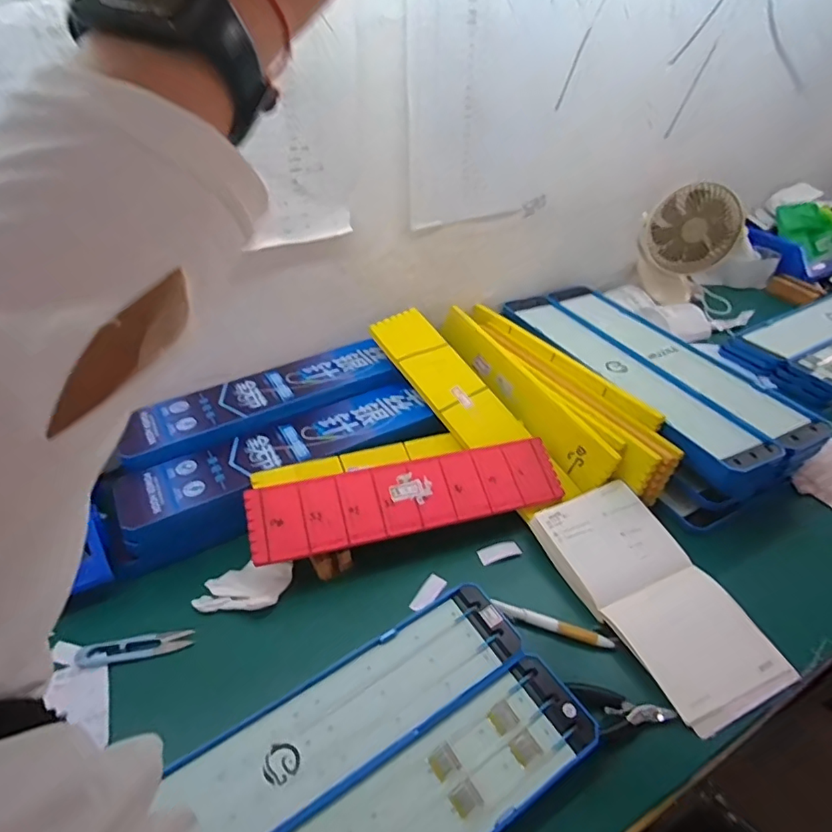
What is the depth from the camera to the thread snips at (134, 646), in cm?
50.4
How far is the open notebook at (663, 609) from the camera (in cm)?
53.9
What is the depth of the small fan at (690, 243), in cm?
95.2
